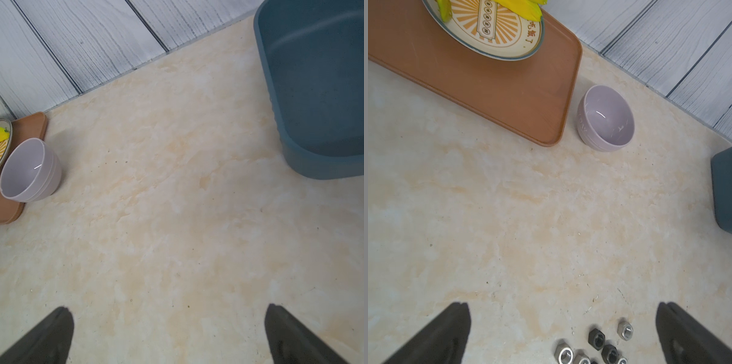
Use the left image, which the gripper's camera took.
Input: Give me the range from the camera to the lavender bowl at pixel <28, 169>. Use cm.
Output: 39.8 cm
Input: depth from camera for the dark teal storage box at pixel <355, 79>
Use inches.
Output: 10.6 in
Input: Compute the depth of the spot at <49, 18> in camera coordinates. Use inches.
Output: 15.0 in
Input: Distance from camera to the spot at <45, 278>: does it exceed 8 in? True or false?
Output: true
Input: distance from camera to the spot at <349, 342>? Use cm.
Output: 18.2 cm
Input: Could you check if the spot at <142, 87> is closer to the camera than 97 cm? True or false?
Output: true
